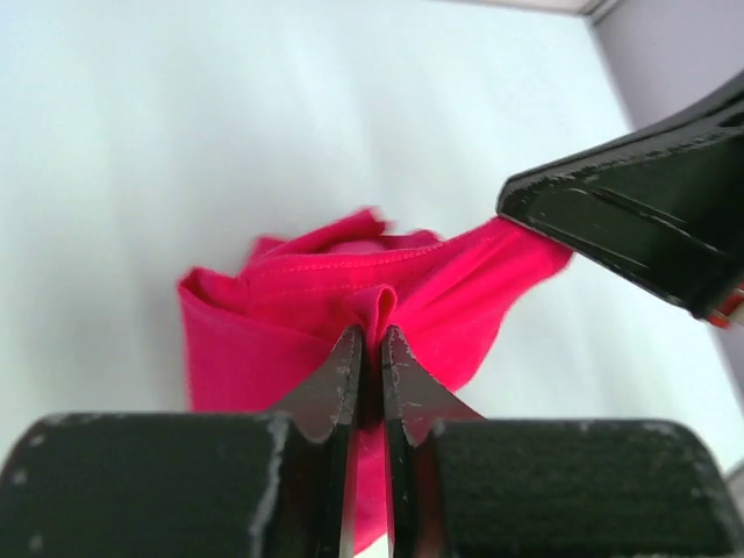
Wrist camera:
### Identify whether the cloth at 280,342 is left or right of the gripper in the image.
left

